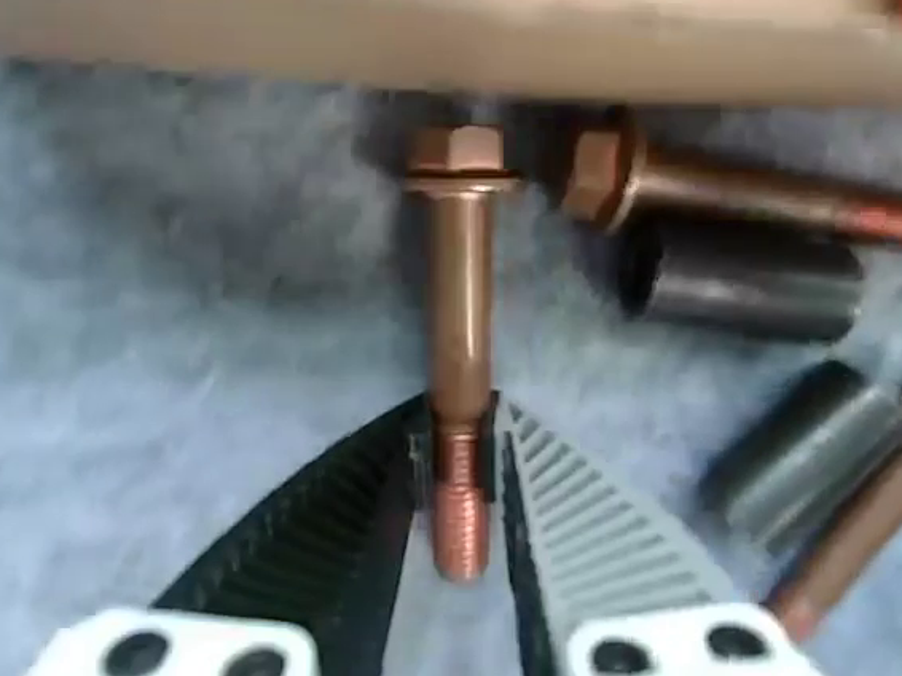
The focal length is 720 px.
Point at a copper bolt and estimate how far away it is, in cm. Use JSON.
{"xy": [458, 169], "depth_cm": 10.2}
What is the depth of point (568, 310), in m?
0.120
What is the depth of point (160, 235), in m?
0.109
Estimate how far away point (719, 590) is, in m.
0.083
